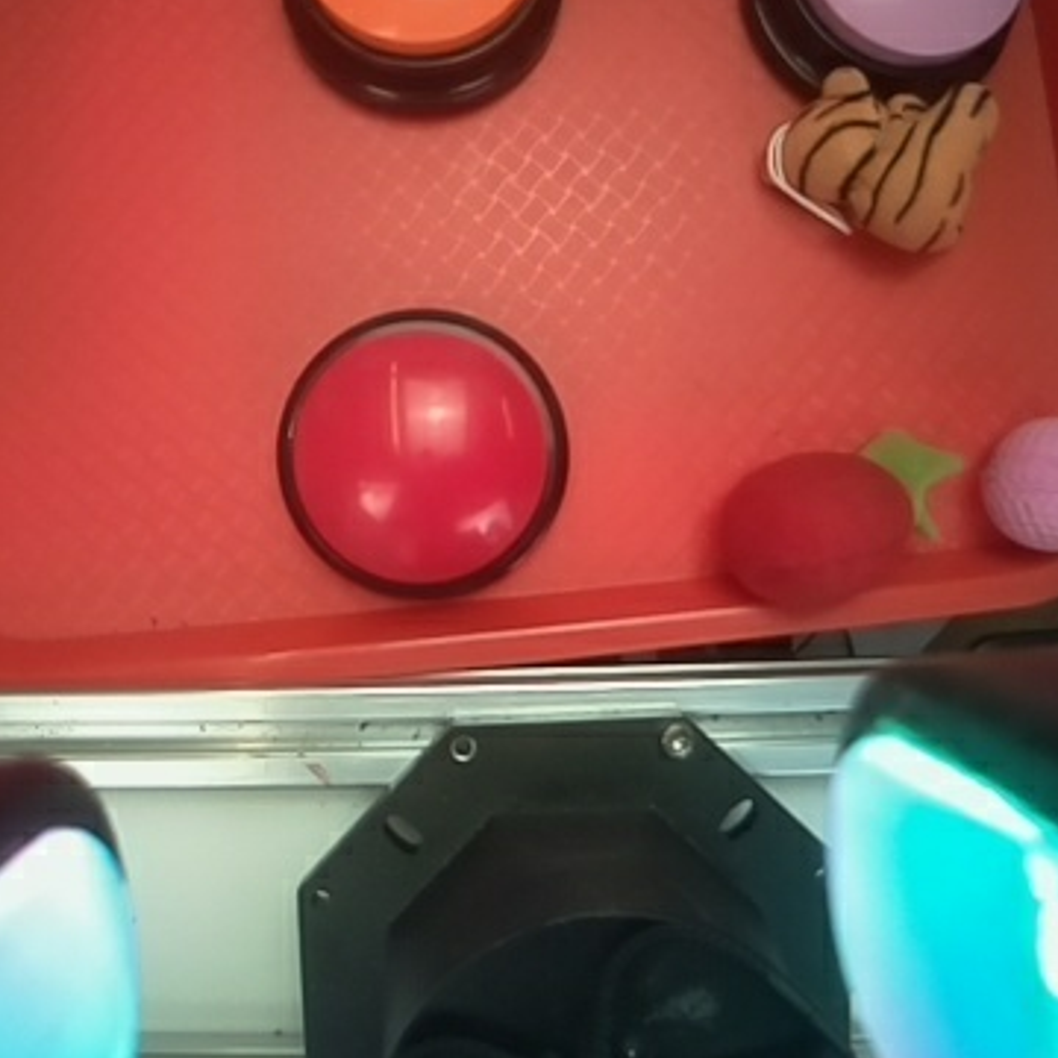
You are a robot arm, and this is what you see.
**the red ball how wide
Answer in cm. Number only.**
5.6

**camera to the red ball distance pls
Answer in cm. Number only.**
27.2

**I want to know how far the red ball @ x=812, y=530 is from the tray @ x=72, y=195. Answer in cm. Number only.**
25.3

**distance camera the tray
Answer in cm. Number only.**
31.0

